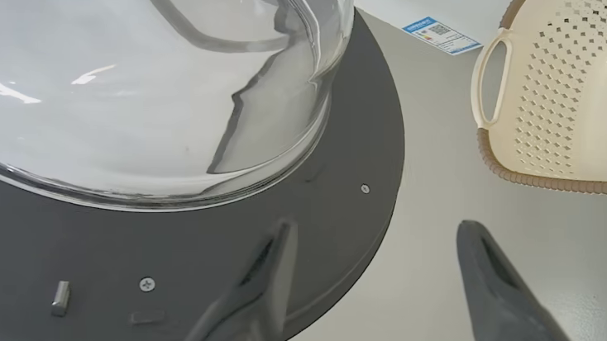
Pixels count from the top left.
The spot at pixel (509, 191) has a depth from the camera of 553 millimetres.
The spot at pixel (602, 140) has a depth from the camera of 440 millimetres.
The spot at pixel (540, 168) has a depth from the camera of 432 millimetres.
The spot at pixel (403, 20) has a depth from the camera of 621 millimetres.
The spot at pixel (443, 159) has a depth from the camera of 700 millimetres.
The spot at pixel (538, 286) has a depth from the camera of 469 millimetres.
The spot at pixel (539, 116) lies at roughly 459 millimetres from the camera.
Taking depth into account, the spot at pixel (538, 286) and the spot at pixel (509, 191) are 144 millimetres apart.
